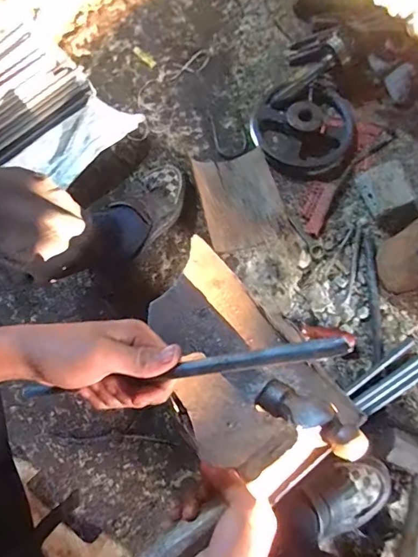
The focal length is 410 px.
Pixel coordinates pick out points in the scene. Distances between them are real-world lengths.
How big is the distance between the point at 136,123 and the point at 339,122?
0.413 meters

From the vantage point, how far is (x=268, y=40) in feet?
3.025

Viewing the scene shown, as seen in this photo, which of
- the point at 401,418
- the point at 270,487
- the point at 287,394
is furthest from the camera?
the point at 401,418

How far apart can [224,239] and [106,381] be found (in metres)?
0.515

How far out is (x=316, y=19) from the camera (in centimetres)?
92.5

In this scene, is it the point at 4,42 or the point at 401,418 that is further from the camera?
the point at 4,42

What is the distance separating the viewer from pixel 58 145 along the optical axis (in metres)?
0.793

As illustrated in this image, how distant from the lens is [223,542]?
325mm

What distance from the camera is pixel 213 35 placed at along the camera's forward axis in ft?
2.997

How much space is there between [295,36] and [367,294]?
1.849ft

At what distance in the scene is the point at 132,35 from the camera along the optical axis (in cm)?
90.2

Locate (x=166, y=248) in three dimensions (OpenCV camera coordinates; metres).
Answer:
(-0.082, -0.056, 0.782)

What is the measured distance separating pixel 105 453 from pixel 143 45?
81.8 centimetres

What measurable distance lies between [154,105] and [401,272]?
574mm

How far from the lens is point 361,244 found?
2.686 ft

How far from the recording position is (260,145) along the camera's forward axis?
83.4 cm

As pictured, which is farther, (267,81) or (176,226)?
(267,81)

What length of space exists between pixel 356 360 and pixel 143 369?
55.8 centimetres

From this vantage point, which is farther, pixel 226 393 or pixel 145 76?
pixel 145 76

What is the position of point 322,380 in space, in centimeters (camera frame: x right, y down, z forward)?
(13.4, 12.2, 49.5)

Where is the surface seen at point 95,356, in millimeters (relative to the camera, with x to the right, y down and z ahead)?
(-81, 55, 283)

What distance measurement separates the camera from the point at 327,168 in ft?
2.749

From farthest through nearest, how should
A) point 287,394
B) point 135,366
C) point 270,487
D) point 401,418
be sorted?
1. point 401,418
2. point 287,394
3. point 270,487
4. point 135,366
